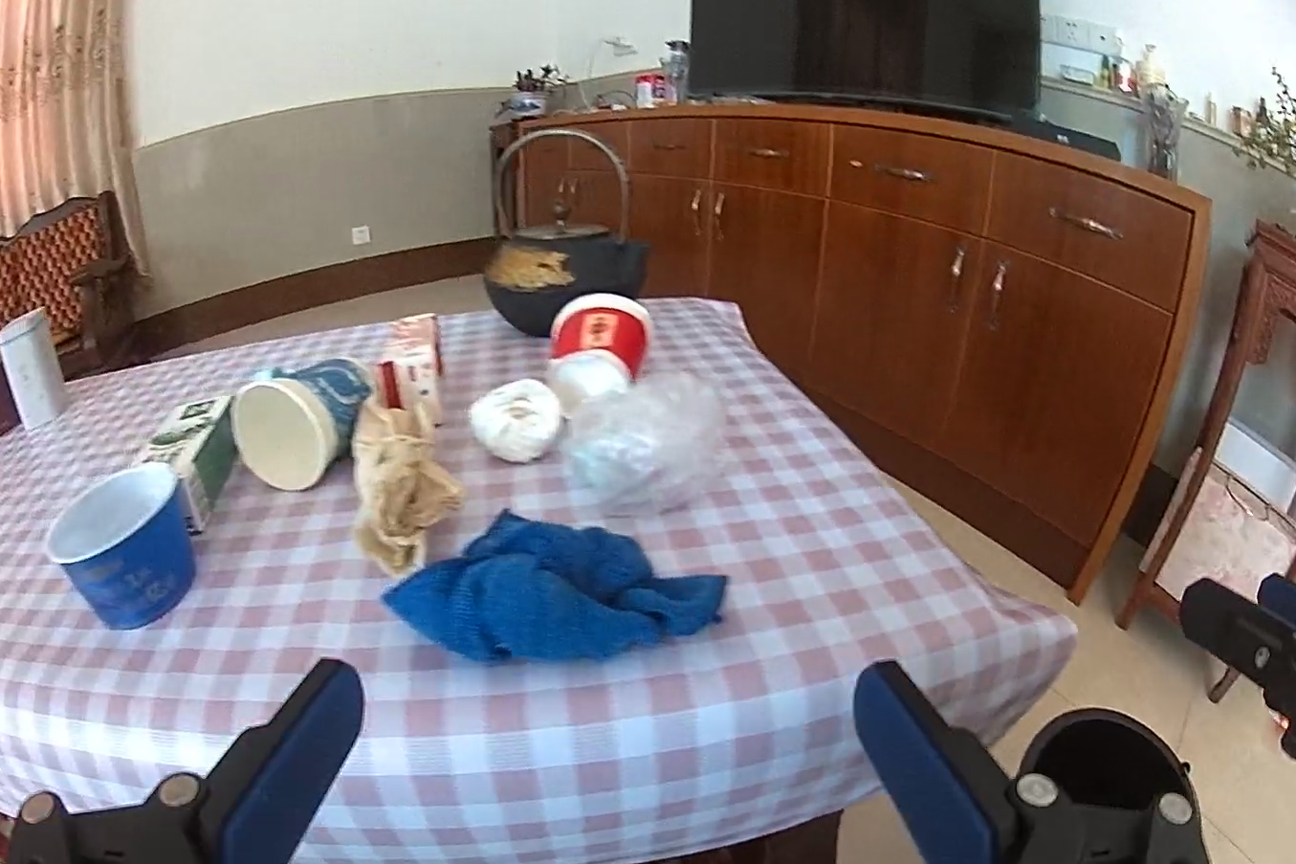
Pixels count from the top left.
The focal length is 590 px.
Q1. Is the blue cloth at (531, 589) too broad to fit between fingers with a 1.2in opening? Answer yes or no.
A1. yes

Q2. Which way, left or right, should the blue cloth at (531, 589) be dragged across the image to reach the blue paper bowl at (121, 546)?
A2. left

